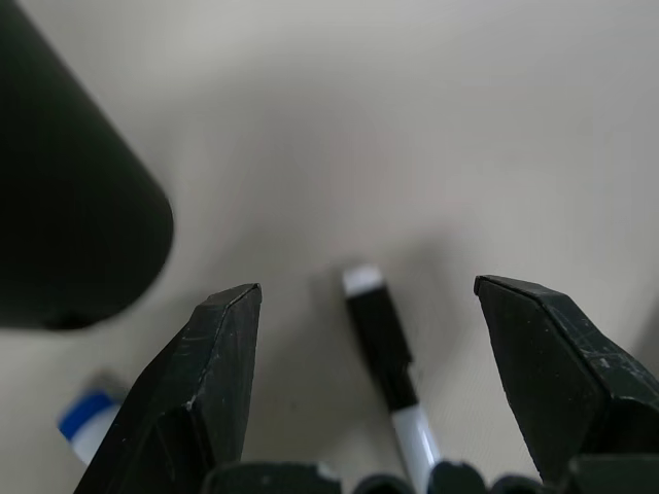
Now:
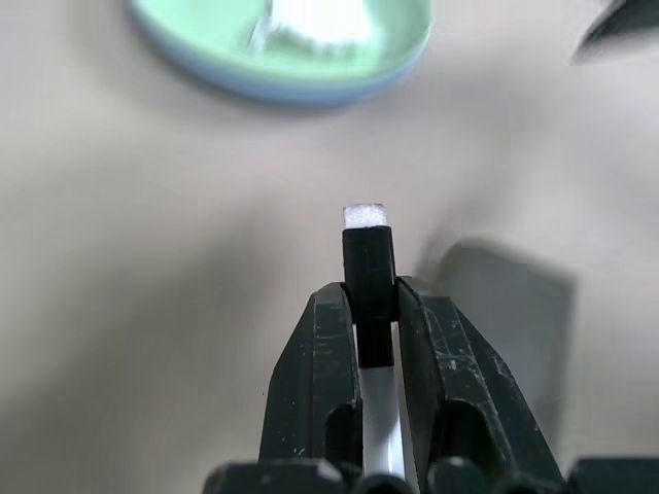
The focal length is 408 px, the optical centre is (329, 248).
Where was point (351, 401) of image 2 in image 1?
on the gripper
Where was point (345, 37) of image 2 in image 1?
out of view
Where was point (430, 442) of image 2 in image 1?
on the gripper
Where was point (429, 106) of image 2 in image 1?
out of view
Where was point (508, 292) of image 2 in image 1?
out of view
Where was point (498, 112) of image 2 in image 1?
out of view
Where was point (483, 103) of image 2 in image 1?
out of view
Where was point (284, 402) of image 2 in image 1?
on the gripper
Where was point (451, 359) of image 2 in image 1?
on the gripper
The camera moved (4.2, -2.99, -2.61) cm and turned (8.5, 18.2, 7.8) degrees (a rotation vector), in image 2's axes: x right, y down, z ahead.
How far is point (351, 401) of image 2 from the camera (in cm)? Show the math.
Same point in image 1: it moves with the camera, so can't triangulate
Estimated depth ≈ 6.2 cm
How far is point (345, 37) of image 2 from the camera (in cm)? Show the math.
Same point in image 1: out of view, so can't triangulate
Estimated depth ≈ 25.3 cm
